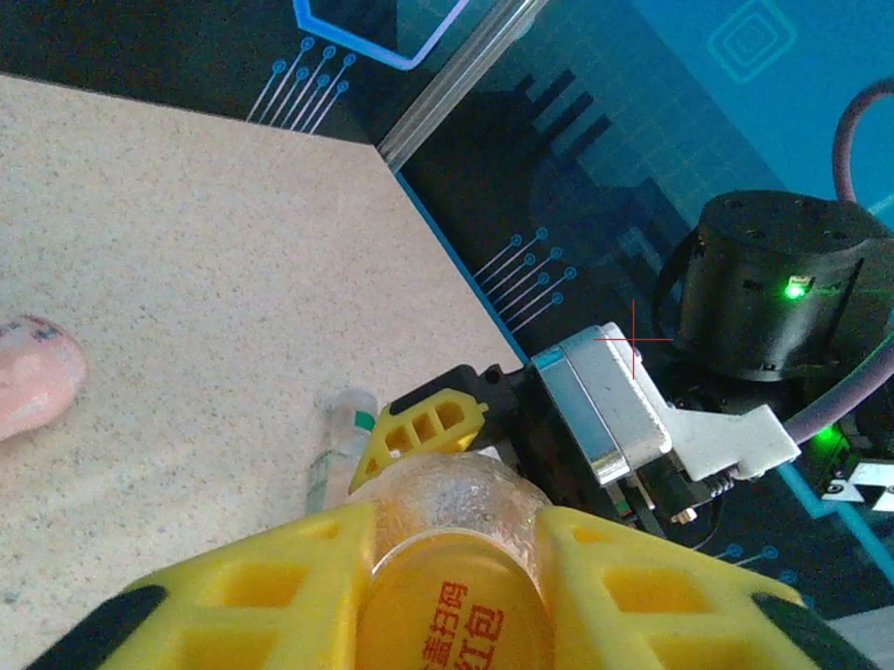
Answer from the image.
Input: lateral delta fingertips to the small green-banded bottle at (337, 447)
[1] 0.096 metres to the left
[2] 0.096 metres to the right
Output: 1
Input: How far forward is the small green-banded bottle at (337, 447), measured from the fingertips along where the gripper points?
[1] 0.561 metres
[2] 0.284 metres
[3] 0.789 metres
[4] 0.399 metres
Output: 2
